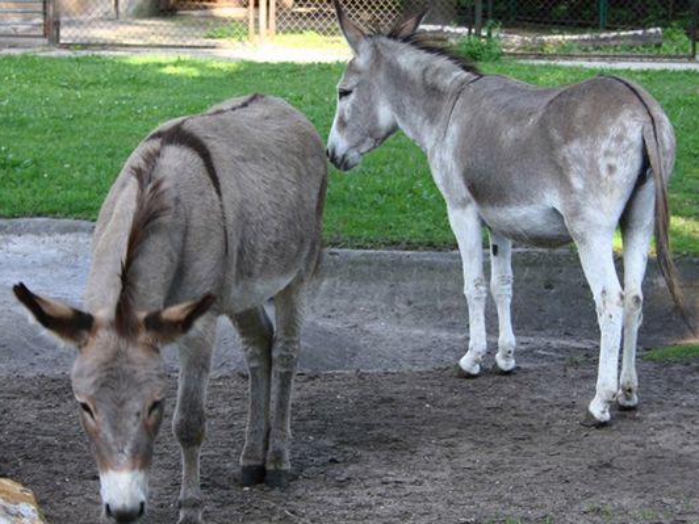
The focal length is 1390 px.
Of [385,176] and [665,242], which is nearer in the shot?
[665,242]

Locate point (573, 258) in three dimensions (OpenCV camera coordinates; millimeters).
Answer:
(1554, -27, 9641)

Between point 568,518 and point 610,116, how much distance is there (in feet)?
7.34

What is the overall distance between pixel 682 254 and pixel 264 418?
4187 millimetres

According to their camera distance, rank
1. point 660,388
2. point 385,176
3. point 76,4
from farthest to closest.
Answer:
point 76,4 > point 385,176 > point 660,388

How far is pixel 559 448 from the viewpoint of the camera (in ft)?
22.4

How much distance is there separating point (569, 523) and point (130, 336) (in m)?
2.10

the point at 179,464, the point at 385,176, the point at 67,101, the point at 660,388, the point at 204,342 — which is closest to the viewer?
the point at 204,342

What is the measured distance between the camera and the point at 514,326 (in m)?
9.32

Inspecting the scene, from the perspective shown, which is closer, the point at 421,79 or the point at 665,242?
the point at 665,242

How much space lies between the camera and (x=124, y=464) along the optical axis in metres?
4.58

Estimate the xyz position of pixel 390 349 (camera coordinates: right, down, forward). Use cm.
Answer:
(26, 56, 881)

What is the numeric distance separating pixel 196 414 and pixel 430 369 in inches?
122

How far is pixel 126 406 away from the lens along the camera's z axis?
4.64m

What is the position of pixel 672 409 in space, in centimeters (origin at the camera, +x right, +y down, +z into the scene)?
(173, 79, 746)

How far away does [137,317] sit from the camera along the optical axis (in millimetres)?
4785

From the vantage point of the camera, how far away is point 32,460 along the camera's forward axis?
666 centimetres

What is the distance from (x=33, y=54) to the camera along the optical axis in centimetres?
2031

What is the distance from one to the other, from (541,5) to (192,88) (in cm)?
1169

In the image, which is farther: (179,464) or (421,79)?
(421,79)

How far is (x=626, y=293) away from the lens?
7.22 metres

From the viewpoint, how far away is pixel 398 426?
726 cm

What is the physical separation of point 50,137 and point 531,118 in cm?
741
